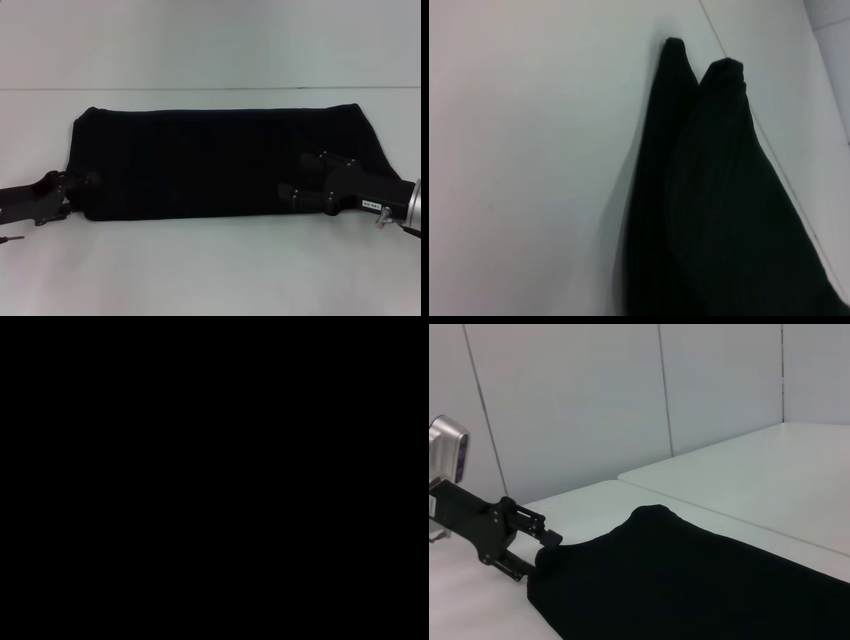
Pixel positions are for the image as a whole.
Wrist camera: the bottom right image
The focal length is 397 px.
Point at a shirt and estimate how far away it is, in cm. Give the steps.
Position in the image: (692, 581)
Opposite edges: (533, 572), (819, 572)
Size in the image = 819 − 533 = 286 px
Actual size ≈ 32.3 cm
Distance = focal length × actual size / size in the image = 397 × 32.3 / 286 = 44.8 cm
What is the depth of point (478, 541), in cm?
46.1
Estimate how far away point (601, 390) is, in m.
0.86
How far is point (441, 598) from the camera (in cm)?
47.1
